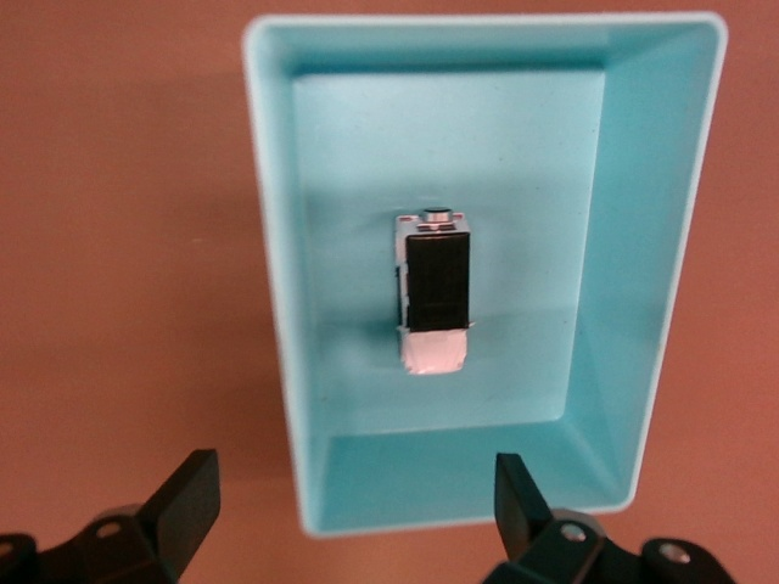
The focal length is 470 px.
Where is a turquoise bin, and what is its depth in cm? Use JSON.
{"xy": [558, 128], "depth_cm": 34.1}
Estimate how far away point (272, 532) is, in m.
0.449
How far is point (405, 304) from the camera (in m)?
0.332
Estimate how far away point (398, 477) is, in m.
0.368
